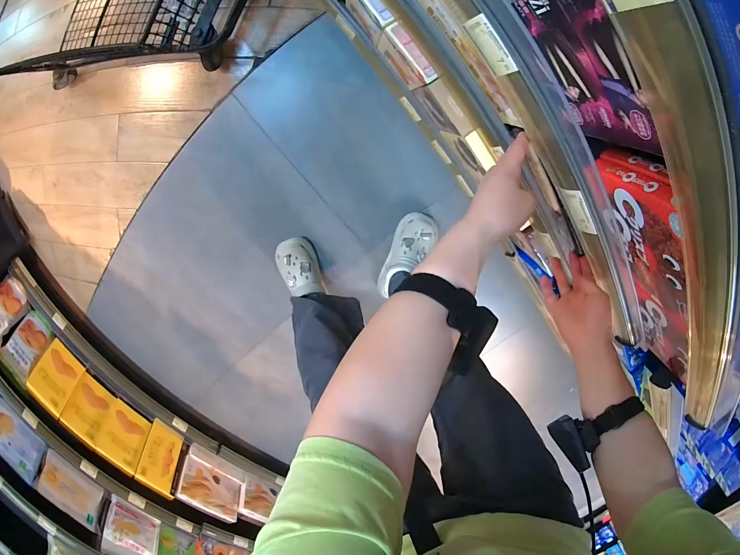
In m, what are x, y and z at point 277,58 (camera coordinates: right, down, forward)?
(-0.271, -0.570, 0.739)

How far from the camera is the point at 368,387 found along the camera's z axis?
0.220m

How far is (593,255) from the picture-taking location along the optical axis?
0.375m

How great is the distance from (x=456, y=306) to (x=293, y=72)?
0.800m

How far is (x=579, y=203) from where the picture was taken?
0.318 meters

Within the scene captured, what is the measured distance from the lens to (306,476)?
18.3cm

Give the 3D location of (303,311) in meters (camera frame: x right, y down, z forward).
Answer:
(-0.168, 0.084, 0.839)

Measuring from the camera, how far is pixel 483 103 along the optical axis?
0.419 metres

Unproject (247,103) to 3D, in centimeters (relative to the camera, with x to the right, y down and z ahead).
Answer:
(-35.2, -46.3, 79.2)

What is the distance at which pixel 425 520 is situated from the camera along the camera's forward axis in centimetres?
33.5

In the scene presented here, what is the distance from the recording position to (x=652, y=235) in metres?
0.219

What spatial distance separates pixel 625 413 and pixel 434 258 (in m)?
0.280

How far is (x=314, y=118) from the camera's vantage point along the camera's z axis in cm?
82.2

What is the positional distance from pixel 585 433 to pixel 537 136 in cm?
33.2

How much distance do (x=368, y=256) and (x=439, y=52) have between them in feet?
2.194

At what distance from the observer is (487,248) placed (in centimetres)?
29.9
